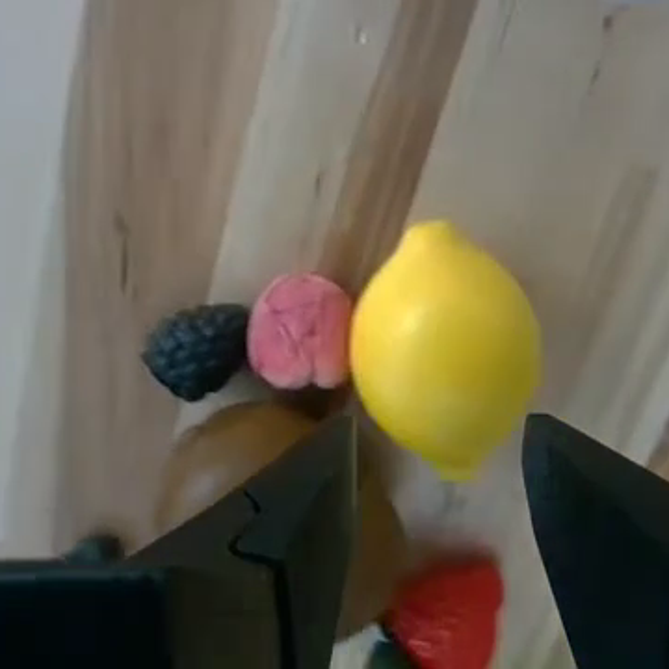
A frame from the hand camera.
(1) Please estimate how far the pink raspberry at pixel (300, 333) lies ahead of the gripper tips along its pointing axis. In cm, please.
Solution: Roughly 4.2 cm.
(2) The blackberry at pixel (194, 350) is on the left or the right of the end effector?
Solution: Left.
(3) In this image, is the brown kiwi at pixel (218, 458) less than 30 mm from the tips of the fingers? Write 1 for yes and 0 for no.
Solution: 0
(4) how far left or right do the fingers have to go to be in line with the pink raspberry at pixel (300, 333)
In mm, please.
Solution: Left by 34 mm.
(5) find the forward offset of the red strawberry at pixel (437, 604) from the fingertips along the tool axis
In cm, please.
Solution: Roughly 3.5 cm.
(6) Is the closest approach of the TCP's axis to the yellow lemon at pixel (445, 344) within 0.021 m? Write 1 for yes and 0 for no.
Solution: 1
